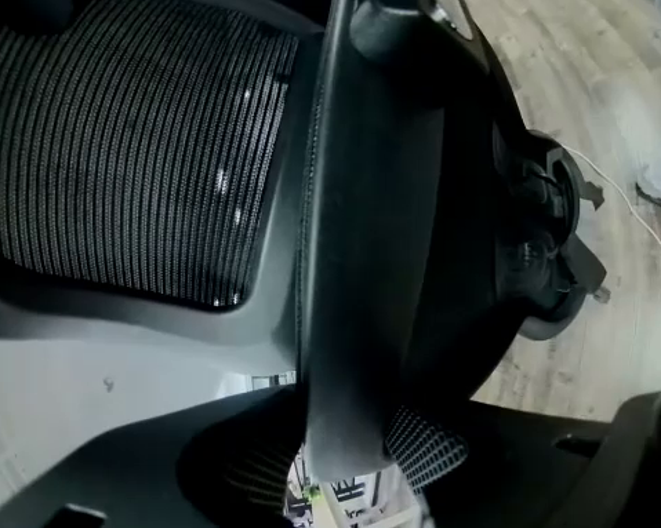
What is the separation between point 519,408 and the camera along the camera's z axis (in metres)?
0.586

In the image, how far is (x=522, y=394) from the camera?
59.7cm

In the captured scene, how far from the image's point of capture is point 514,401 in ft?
2.042

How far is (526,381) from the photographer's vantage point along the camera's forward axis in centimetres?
60.1

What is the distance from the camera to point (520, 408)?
58.0 cm

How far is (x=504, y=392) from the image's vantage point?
2.253 ft
